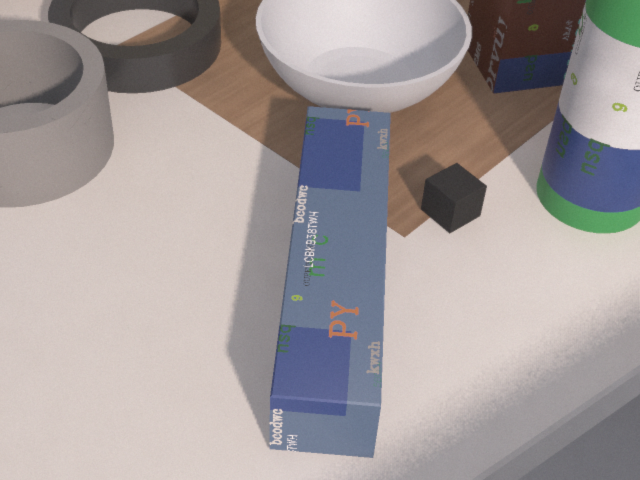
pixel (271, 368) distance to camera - 0.430 m
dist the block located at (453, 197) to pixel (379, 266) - 0.076 m
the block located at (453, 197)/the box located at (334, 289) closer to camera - The box
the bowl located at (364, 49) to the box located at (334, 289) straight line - 0.230 m
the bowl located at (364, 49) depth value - 0.596 m
